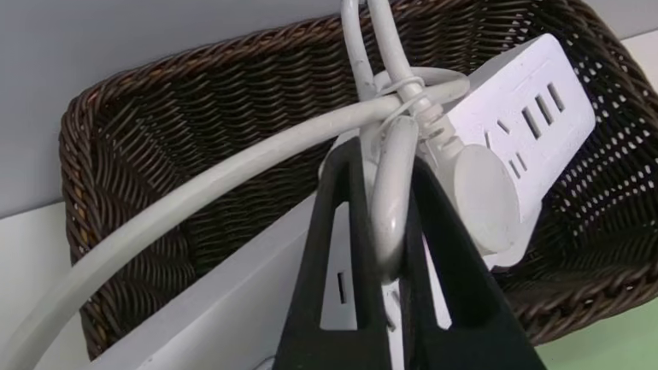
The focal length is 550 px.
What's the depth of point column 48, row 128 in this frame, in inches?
12.8 inches
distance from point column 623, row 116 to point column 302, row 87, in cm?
18.1 centimeters
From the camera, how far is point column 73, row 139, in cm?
27.9 centimeters
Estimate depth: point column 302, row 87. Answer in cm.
33.6 centimeters
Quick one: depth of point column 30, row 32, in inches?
10.5 inches
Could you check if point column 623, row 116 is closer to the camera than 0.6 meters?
yes
